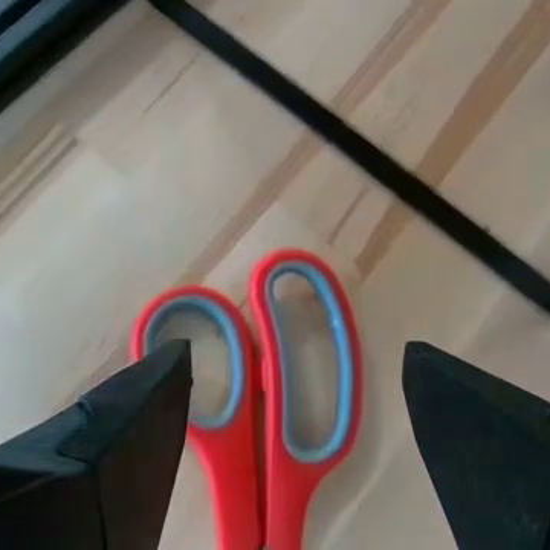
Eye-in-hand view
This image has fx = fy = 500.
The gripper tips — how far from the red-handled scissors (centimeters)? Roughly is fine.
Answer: 7 cm
